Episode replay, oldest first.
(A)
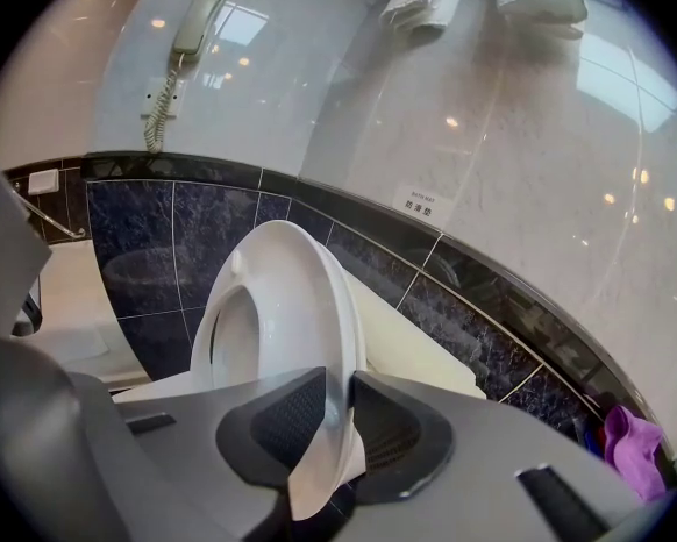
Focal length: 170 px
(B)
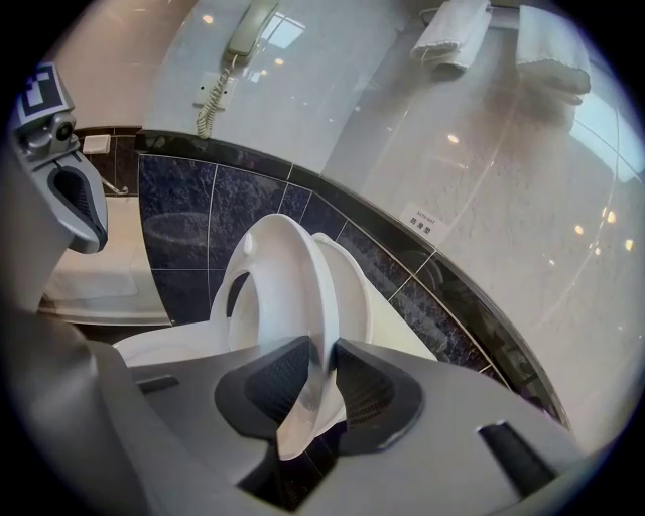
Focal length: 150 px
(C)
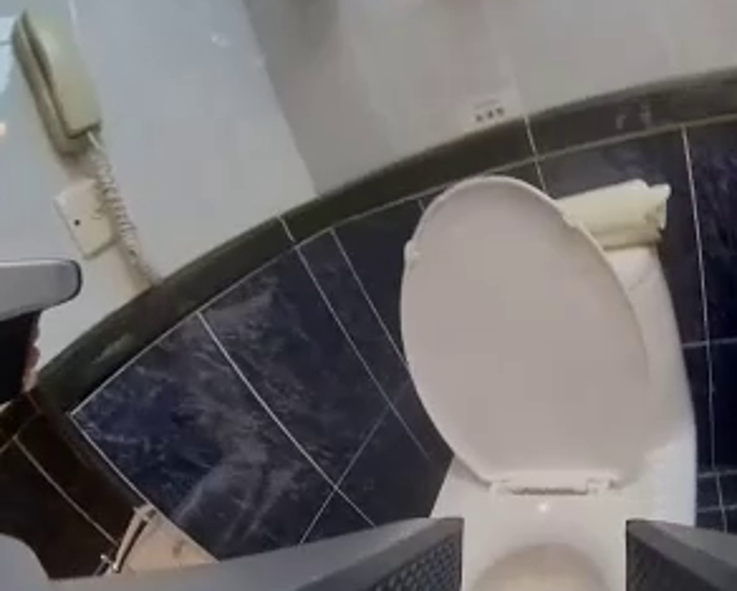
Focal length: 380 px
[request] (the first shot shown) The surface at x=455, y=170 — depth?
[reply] 0.215 m.
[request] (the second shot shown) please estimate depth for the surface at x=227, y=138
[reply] 0.304 m.
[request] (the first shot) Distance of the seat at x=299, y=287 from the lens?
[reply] 0.135 m.
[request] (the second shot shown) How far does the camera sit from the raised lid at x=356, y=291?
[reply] 0.165 m.
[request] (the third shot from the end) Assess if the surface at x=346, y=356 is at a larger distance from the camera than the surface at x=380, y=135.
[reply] No.
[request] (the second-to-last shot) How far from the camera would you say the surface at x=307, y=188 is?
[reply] 0.540 m.
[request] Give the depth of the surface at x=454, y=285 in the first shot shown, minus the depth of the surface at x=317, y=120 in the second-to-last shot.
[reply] -0.150 m.
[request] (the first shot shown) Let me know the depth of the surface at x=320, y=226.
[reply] 0.445 m.
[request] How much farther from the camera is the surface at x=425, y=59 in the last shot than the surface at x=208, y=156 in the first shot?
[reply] 0.247 m.
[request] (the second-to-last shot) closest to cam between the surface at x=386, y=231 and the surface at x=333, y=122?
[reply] The surface at x=386, y=231.
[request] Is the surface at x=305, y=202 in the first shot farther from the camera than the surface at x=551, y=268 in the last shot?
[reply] Yes.
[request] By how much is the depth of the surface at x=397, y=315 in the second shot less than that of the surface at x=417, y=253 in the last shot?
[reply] 0.248 m.
